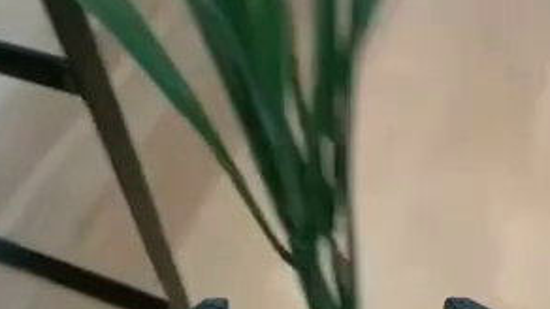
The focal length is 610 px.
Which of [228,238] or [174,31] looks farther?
[174,31]

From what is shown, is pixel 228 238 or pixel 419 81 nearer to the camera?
pixel 228 238

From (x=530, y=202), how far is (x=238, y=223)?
0.136m

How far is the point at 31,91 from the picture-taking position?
34.3 cm

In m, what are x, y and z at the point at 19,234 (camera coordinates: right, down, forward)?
(-0.118, 0.037, 0.277)

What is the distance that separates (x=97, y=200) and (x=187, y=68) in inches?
3.83

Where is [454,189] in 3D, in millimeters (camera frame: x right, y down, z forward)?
(85, 17, 290)

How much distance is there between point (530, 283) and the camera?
0.256 m

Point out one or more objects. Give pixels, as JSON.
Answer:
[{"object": "stems", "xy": [300, 157]}]

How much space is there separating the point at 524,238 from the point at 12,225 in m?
0.235

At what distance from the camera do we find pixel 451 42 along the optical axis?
1.176ft

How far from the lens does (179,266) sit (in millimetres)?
265

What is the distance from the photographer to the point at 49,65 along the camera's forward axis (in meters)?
0.152

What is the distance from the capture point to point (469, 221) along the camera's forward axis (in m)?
0.277

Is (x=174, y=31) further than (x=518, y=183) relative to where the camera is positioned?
Yes

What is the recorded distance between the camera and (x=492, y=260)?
264mm

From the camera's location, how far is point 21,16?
0.160m

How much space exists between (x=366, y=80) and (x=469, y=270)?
125 millimetres
